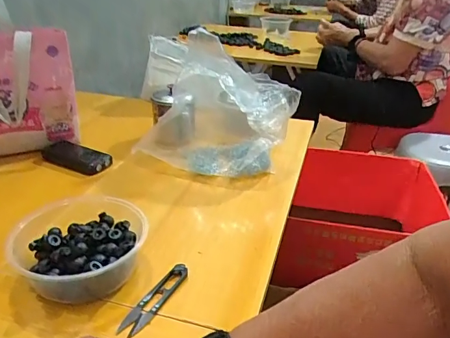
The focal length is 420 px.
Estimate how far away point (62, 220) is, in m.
0.424
